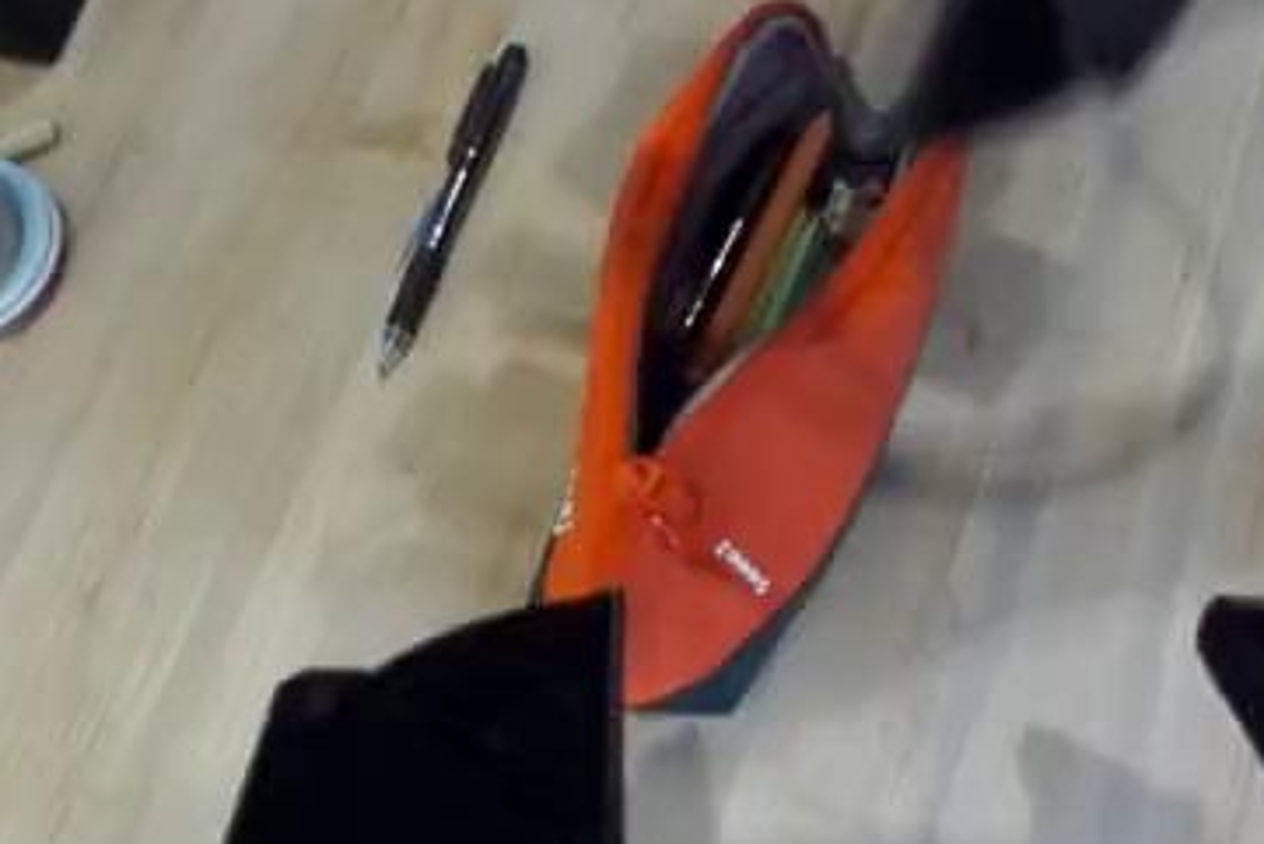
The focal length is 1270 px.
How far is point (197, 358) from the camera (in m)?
0.483
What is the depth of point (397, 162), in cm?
50.1
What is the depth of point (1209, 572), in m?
0.412
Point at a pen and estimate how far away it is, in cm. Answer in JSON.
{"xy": [491, 96], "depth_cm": 49.6}
